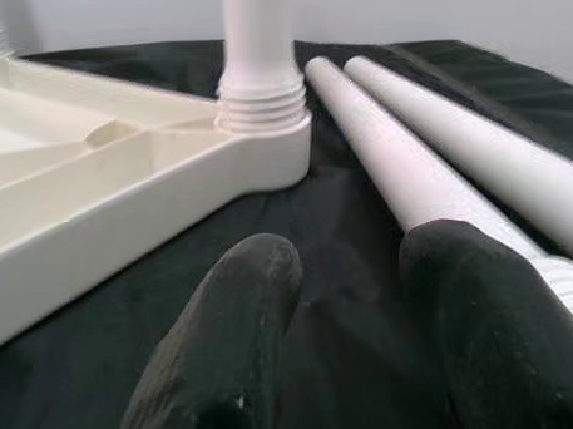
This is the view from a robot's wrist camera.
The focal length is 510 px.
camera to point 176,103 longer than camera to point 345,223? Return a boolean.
true

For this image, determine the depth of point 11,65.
Roughly 368 millimetres.

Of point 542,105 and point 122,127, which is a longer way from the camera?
Point 542,105 sits farther back.

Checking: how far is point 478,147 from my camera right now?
Maybe 205 millimetres.

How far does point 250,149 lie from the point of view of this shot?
I'd estimate 225 millimetres.

